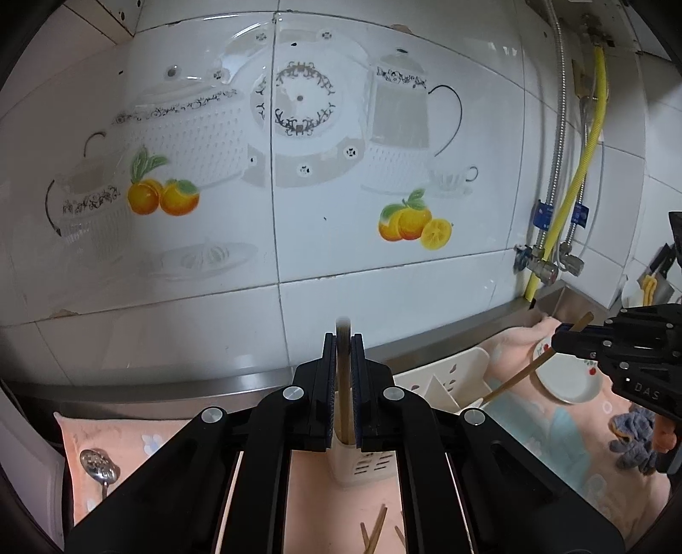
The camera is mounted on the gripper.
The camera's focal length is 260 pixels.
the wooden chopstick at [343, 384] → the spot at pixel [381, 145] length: 8 in
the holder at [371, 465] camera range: 8 in
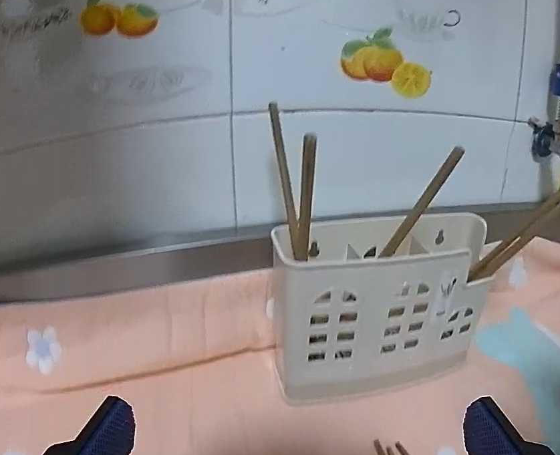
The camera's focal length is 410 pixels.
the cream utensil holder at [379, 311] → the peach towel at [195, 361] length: 7 in
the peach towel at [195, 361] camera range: 15 in
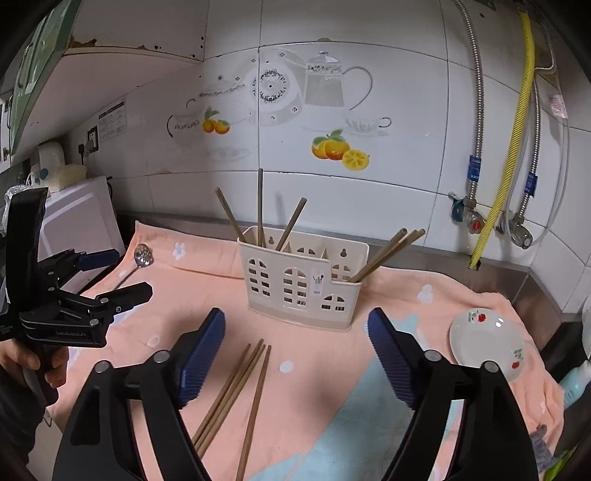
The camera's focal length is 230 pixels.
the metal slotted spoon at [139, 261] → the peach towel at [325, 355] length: 20 in
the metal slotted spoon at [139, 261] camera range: 20 in
